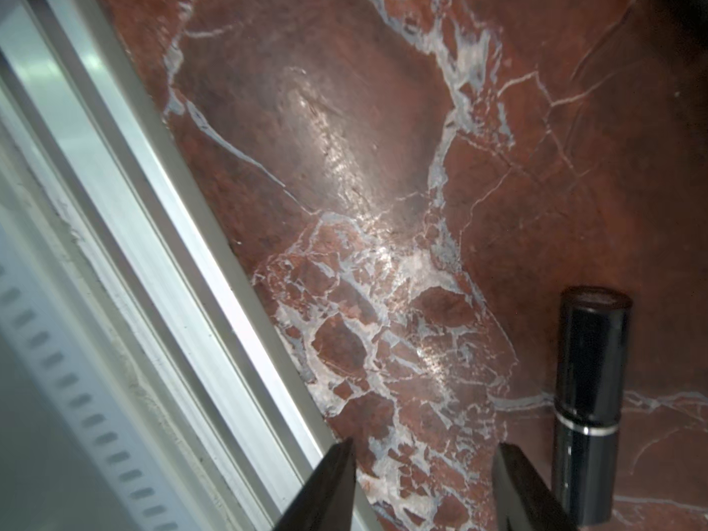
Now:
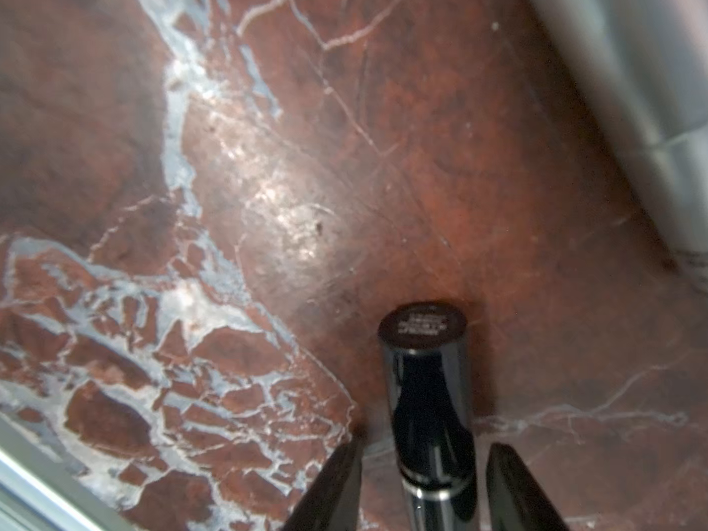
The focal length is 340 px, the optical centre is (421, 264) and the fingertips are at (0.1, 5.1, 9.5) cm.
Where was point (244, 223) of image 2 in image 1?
[471, 215]
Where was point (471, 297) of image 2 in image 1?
[627, 287]
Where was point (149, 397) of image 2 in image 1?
[372, 332]
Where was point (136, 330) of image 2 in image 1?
[378, 281]
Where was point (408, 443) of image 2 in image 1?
[574, 386]
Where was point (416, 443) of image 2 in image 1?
[581, 386]
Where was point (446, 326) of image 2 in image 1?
[615, 300]
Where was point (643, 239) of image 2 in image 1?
out of view
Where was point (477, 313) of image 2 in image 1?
[633, 299]
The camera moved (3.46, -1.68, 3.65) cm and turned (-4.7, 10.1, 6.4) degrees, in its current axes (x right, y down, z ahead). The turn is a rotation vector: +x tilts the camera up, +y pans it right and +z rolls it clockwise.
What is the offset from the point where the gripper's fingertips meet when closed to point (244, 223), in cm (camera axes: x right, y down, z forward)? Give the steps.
In image 1: (471, 215)
Lens distortion: small
Corrected for the turn = (471, 215) rotated by (4.7, -10.1, -6.4) degrees = (404, 185)
Shift in x = 404 - 244 = 160 px
Pixels from centre = 404 - 421 = -17 px
Depth = (focal length · move right - pixels from centre · move ahead) / shift = (340 · 3.46 - (-17) · 3.65) / 160 = (1176.4 - (-62.05)) / 160 = 1238.45 / 160 = 7.7 cm
Right of the camera = (x - centre x) · depth / focal length = (244 - 421) · 7.7 / 340 = -4.0 cm
Down from the camera = (y - centre y) · depth / focal length = (223 - 264) · 7.7 / 340 = -0.9 cm
Offset = (right, down, depth) - fingertips = (-4.0, -0.9, 7.7) - (0.1, 5.1, 9.5) = (-4.1, -6.0, -1.8) cm
Is that point where the fingertips would close? no
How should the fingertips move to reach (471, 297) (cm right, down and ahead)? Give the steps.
In image 1: (627, 287)
Lens distortion: small
Corrected for the turn = (627, 287) rotated by (4.7, -10.1, -6.4) degrees = (552, 240)
Shift in x = 552 - 471 = 81 px
Pixels from centre = 552 - 421 = 131 px
Depth = (focal length · move right - pixels from centre · move ahead) / shift = (340 · 3.46 - 131 · 3.65) / 81 = (1176.4 - 478.15) / 81 = 698.25 / 81 = 8.6 cm
Right of the camera = (x - centre x) · depth / focal length = (471 - 421) · 8.6 / 340 = 1.3 cm
Down from the camera = (y - centre y) · depth / focal length = (297 - 264) · 8.6 / 340 = 0.8 cm
Offset = (right, down, depth) - fingertips = (1.3, 0.8, 8.6) - (0.1, 5.1, 9.5) = (1.2, -4.3, -0.9) cm
Is that point where the fingertips would close? no
